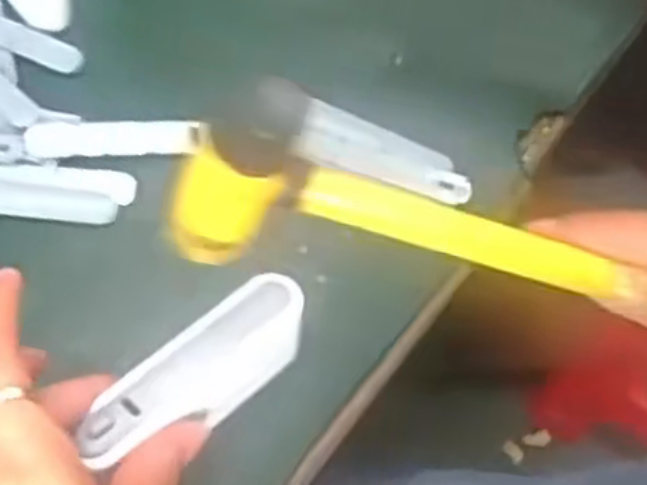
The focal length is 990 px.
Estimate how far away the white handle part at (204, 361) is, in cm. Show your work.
Edges: (85, 465), (304, 299)
True span ≈ 10.0 cm
Apparent span = √((304 − 85)² + (465 − 299)²) = 275 px
Distance = focal length × true span ÷ apparent span = 990 × 10.0 ÷ 275 = 36.0 cm
